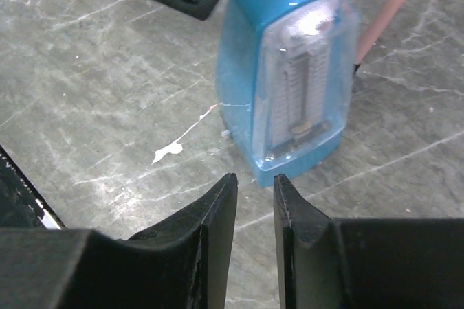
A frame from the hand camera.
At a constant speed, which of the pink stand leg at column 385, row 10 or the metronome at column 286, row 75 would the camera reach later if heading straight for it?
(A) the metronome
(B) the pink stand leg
B

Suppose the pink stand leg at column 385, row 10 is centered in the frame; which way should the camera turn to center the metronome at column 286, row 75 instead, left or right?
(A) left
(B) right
A

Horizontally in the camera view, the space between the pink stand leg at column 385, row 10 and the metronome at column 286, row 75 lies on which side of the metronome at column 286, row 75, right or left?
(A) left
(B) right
B

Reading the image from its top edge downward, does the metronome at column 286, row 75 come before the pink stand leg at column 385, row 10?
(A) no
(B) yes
A

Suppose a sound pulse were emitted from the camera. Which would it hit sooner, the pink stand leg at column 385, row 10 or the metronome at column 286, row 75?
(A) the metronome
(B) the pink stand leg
A

